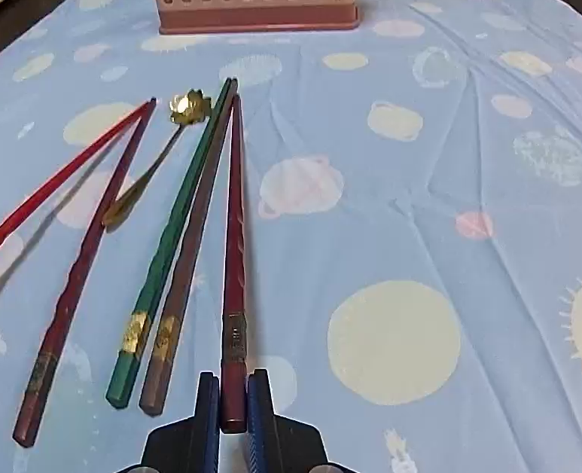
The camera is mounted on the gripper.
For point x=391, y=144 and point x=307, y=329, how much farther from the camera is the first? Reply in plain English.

The depth of point x=391, y=144 exceeds that of point x=307, y=329 by 77 millimeters.

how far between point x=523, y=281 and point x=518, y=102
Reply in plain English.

The Euclidean distance from point x=523, y=281 to point x=518, y=102 measures 161 millimeters.

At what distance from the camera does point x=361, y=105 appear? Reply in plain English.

Relative to the camera, point x=361, y=105 sits at a depth of 285 millimeters.

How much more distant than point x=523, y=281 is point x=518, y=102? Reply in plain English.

With point x=523, y=281 set to zero depth, point x=518, y=102 sits at 102 millimeters.

